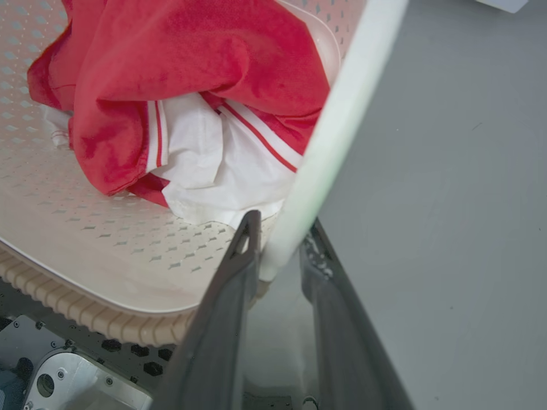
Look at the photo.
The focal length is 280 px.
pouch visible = N
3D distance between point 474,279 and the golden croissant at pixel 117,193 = not in frame
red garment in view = Y
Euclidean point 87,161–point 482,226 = 52.3 centimeters
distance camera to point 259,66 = 19.3 centimeters
